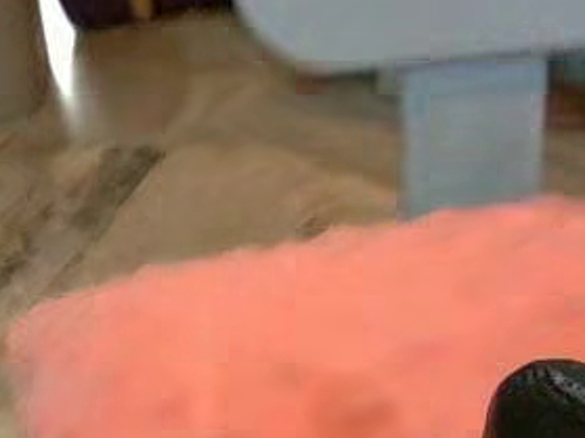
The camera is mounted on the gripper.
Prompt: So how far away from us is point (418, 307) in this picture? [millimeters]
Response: 198 millimeters

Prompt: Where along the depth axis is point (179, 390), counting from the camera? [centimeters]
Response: 19.0 centimeters

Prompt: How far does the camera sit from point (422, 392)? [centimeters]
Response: 17.4 centimeters

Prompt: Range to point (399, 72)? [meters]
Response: 0.310 meters

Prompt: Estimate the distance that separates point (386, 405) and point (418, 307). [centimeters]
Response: 3.1 centimeters

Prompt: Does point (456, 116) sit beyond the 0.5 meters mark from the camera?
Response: no

